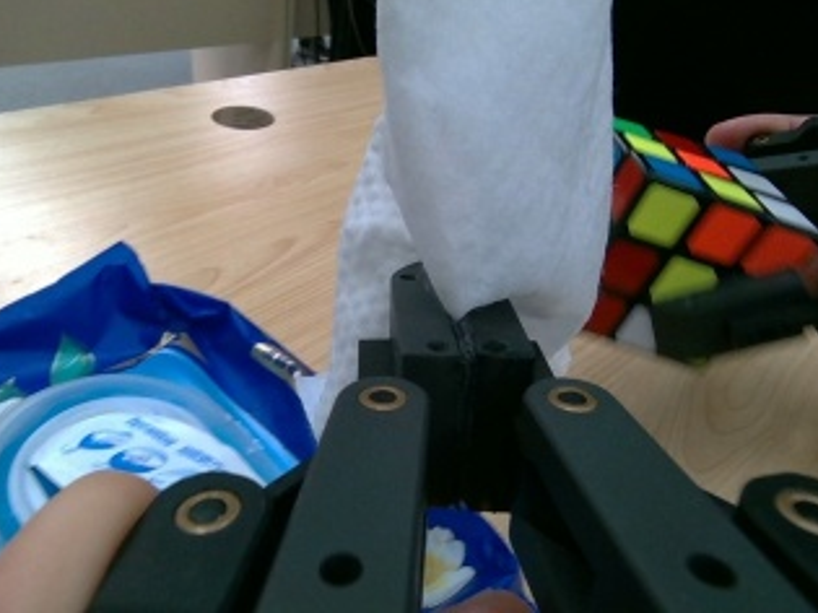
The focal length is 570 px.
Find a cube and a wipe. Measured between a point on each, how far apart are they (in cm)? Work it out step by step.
Cube: at (707, 227), depth ≈ 17.9 cm
Wipe: at (481, 190), depth ≈ 9.5 cm
Gap across the image ≈ 8.7 cm
Depth gap = 17.9 − 9.5 = 8.4 cm
Total distance = √(gap across the image² + depth gap²) = √(8.7² + 8.4²) = 12.1 cm
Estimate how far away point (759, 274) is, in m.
0.186
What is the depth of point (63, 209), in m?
0.314
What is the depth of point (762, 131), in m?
0.225
